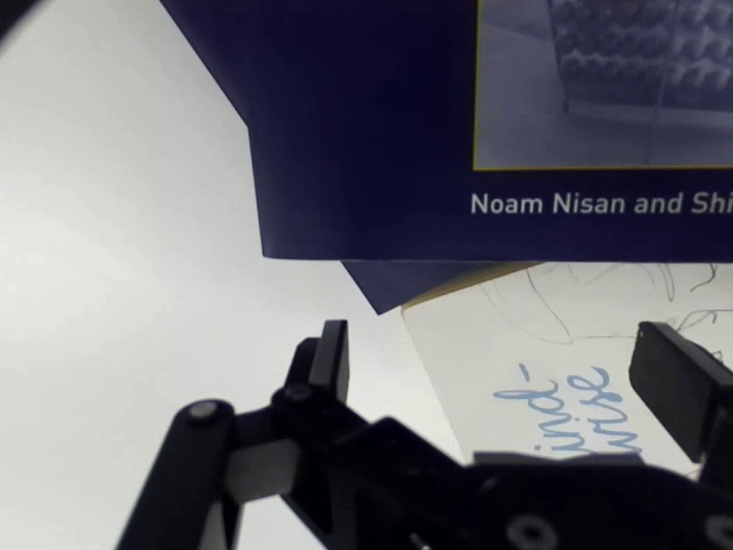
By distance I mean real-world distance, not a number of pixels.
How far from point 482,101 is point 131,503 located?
276 mm

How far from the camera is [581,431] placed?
211 millimetres

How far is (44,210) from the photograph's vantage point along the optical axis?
232 mm

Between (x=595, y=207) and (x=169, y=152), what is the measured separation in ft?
0.53

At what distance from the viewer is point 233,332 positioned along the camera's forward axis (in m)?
0.24

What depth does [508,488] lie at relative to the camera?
8.1 centimetres

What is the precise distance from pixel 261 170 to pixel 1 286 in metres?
0.17

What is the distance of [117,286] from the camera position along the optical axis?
0.24m

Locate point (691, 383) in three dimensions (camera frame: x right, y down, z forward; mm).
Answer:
(79, 26, 124)

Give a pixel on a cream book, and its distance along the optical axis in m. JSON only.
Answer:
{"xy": [439, 367], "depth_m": 0.208}

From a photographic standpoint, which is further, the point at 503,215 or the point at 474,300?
the point at 474,300

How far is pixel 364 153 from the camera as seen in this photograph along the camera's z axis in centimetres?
15.0

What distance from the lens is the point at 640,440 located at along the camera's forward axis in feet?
0.68

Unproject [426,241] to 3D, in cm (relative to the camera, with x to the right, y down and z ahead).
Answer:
(1.8, -1.0, 15.5)

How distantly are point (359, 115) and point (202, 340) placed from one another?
14.2 cm

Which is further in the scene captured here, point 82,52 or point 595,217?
point 82,52

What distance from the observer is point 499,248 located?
152 mm
